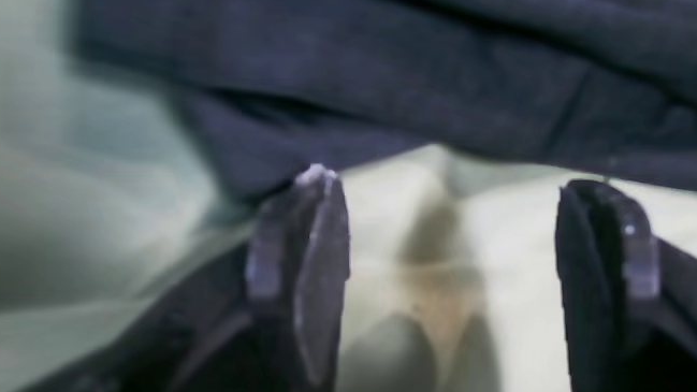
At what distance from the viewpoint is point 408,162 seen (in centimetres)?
14.1

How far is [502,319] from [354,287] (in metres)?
0.04

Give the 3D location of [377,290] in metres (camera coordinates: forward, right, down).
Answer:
(0.132, 0.007, 0.022)

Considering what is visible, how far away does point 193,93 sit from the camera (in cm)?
13.1

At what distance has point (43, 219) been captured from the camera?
4.64 inches

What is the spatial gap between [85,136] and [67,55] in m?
0.02

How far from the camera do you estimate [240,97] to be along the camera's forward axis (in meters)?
0.13

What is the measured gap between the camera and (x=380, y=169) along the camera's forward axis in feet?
0.46

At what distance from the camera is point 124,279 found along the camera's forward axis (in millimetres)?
118

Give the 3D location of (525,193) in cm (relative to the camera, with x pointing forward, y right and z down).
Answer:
(14.8, 4.6, -0.1)

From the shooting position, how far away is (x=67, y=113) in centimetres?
12.4

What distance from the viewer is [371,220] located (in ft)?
0.45

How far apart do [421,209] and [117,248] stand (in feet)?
0.21

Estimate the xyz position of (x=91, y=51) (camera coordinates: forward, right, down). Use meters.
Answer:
(0.128, -0.048, -0.027)

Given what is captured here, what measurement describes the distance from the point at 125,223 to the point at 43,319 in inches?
0.86

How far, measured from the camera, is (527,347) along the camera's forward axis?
138 mm

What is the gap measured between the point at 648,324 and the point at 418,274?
71 millimetres

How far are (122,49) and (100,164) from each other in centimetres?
2.4
